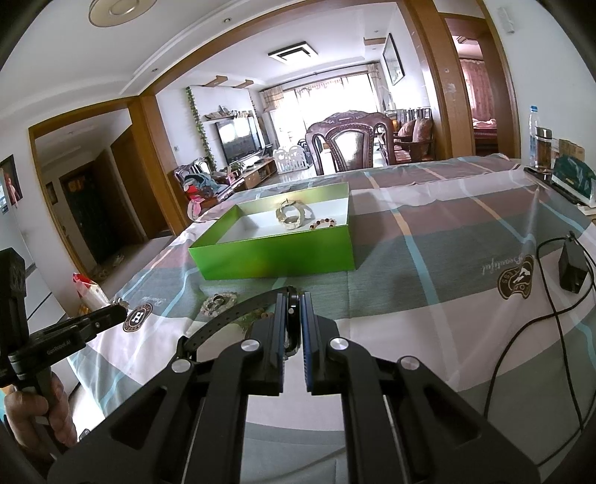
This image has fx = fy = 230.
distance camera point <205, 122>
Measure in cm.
366.1 cm.

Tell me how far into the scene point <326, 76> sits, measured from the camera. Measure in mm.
4764 mm.

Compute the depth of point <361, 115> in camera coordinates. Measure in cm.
96.5 cm.

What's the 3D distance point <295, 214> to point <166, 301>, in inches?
12.8 in.

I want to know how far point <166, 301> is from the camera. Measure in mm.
381 mm.

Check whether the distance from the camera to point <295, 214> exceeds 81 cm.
No.

